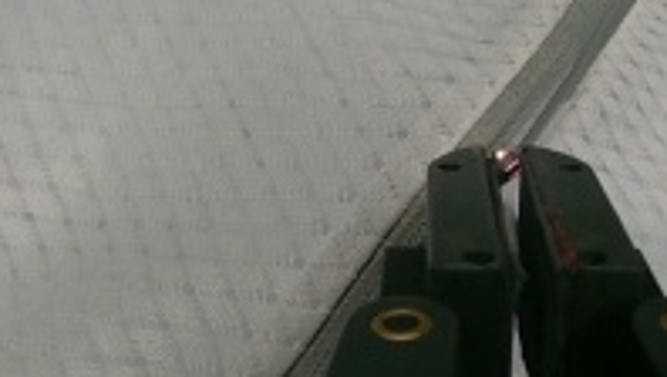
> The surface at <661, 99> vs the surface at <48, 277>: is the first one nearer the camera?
No
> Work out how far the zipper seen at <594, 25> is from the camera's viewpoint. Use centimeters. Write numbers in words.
Eighteen centimetres
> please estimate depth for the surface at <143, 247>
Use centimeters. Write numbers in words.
Fourteen centimetres
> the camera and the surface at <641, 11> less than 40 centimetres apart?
Yes
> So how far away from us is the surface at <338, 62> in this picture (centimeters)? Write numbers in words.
Seventeen centimetres
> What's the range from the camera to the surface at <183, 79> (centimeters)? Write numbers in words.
Seventeen centimetres
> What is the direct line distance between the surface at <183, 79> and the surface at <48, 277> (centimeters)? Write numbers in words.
Five centimetres
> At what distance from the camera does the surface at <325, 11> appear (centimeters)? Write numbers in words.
Seventeen centimetres
